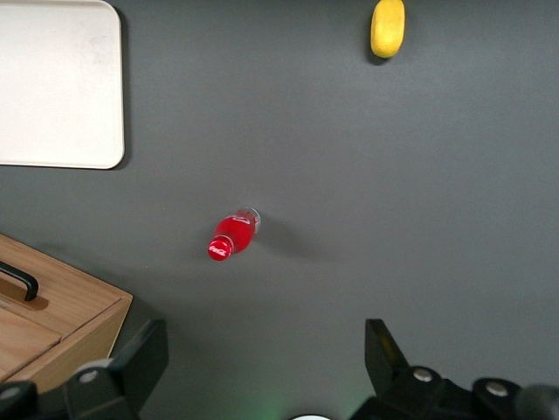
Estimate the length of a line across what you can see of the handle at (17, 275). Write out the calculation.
Physical size ~ 6.7 cm
Edges: (8, 264), (36, 296)
Size in the image = sqrt((36 - 8)**2 + (296 - 264)**2) = 43 px
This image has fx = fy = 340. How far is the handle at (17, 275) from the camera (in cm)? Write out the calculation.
Distance from the camera = focal length * physical size / size in the image = 340 * 6.7 / 43 = 53.0 cm
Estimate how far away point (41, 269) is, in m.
0.581
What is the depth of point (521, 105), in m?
0.545
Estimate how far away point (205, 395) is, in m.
0.657
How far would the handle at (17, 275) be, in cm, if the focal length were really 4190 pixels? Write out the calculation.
Distance from the camera = focal length * physical size / size in the image = 4190 * 6.7 / 43 = 652.9 cm
